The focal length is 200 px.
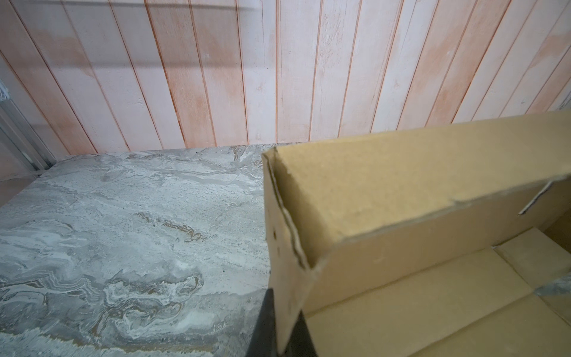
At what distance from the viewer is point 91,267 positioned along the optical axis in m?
0.235

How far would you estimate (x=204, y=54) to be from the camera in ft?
1.173

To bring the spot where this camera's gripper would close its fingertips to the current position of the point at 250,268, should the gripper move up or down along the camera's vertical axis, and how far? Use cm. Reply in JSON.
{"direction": "down", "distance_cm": 4.1}

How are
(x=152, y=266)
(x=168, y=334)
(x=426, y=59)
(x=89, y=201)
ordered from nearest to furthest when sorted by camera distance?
1. (x=168, y=334)
2. (x=152, y=266)
3. (x=89, y=201)
4. (x=426, y=59)

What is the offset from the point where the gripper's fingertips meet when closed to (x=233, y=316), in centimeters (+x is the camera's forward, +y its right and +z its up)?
(10.4, -4.5, -7.1)

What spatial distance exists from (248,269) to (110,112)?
0.403 metres

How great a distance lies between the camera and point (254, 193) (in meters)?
0.330

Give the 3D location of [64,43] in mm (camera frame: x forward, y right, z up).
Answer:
(326, -350, 216)

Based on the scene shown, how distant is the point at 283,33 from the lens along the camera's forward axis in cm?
35.4

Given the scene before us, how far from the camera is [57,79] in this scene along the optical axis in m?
0.352

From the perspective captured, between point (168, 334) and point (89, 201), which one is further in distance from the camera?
point (89, 201)

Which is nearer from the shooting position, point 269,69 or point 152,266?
point 152,266

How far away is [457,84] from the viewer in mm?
435

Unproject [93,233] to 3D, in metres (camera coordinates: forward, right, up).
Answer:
(0.270, -0.251, -0.062)

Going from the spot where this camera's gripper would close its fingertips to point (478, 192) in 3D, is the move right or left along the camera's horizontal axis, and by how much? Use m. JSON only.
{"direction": "right", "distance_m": 0.069}

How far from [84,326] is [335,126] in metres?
0.484

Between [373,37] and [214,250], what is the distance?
437 millimetres

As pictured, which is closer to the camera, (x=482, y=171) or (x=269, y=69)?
(x=482, y=171)

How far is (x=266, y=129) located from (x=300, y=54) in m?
0.151

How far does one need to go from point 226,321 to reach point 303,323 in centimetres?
15.8

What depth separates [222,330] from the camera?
0.189m

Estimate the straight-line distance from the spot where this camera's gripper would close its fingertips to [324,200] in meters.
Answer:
0.058

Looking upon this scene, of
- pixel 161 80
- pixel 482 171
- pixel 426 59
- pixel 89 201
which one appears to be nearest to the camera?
pixel 482 171

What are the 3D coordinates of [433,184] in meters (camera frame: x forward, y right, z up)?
(0.071, 0.054, 0.000)

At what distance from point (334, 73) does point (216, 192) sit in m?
0.313

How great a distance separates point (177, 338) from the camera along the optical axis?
184 mm

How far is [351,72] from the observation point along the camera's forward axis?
401 mm
